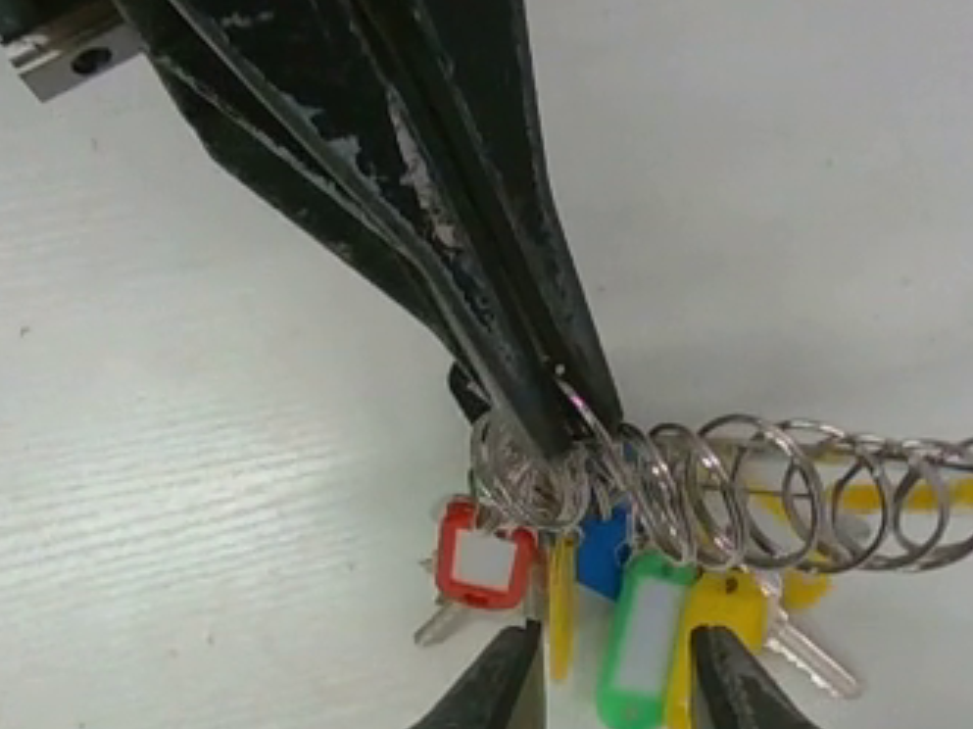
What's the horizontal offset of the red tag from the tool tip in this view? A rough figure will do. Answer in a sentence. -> Laterally, the red tag lies away from the gripper tips by 3 cm to the left.
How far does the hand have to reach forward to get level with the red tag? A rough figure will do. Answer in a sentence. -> The fingertips would draw level with the red tag after a forward move of 8 cm.
